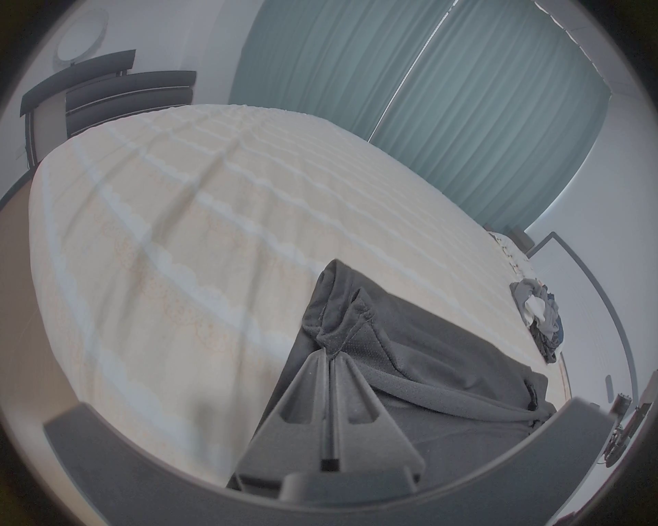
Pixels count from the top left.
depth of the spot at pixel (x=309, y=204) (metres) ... 0.22
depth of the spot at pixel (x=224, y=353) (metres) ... 0.09
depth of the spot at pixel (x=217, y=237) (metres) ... 0.14
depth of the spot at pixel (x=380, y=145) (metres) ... 1.30
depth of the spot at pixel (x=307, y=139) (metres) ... 0.44
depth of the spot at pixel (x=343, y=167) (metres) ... 0.39
